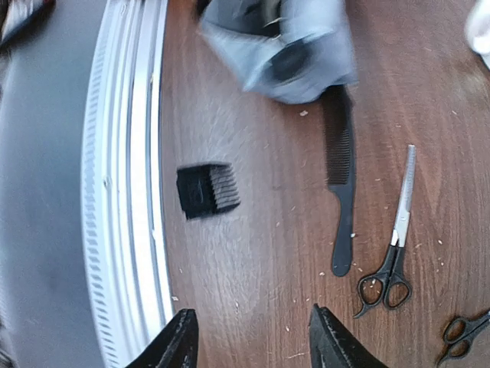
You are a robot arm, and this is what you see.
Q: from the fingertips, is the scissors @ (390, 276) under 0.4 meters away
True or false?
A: True
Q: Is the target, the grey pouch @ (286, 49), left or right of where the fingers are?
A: right
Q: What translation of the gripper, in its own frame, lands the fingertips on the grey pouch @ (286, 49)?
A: Right by 0.021 meters, then up by 0.104 meters, then forward by 0.102 meters
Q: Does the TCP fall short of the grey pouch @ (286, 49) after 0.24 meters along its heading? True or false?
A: False
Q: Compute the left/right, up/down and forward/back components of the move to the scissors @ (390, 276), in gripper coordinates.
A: Right by 0.125 meters, then down by 0.069 meters, then forward by 0.085 meters
